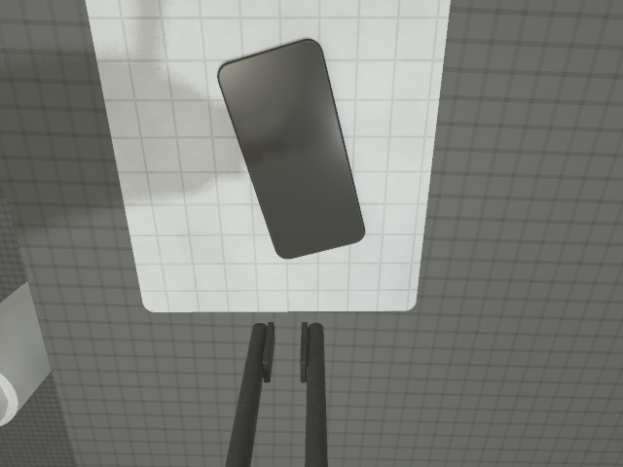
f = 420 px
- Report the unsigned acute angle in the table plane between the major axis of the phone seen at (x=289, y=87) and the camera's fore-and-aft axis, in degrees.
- 14 degrees.
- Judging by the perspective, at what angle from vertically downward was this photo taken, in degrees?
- 23 degrees.
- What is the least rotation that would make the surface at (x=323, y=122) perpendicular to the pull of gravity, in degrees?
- 0 degrees.
